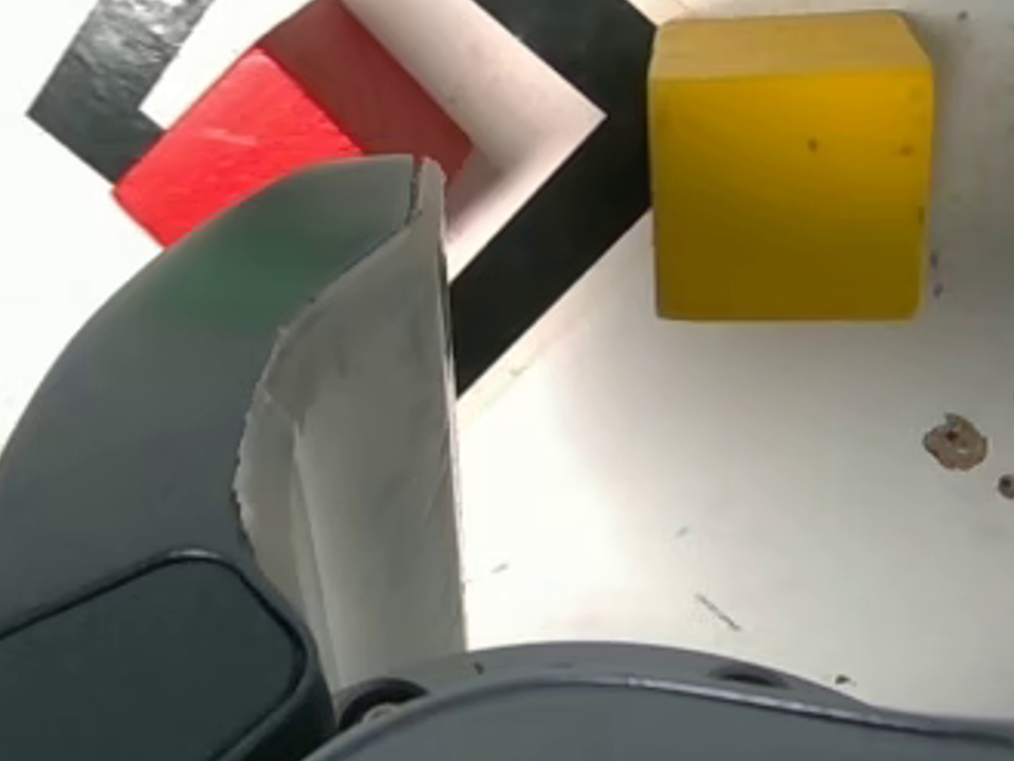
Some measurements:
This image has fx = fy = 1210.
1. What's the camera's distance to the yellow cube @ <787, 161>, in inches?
approximately 7.0 in
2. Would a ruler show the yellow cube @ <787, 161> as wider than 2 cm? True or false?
true
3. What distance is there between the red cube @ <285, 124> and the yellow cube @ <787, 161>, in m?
approximately 0.078 m
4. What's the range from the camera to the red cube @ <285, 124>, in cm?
approximately 19.3 cm
